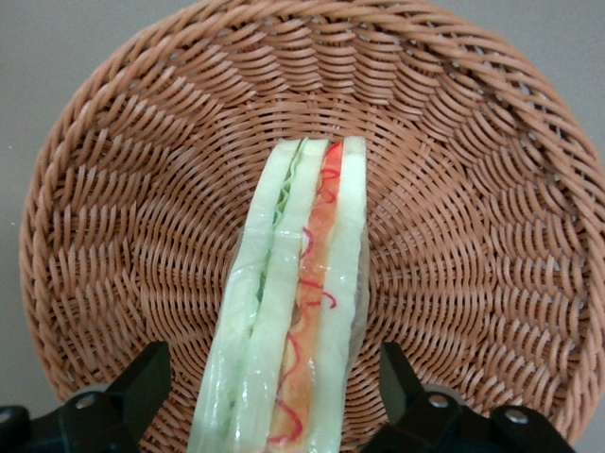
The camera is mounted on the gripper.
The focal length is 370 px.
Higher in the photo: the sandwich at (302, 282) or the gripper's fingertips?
The sandwich at (302, 282)

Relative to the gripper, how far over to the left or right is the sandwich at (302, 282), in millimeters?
Right: 11 mm

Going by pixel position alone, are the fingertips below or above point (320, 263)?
Below

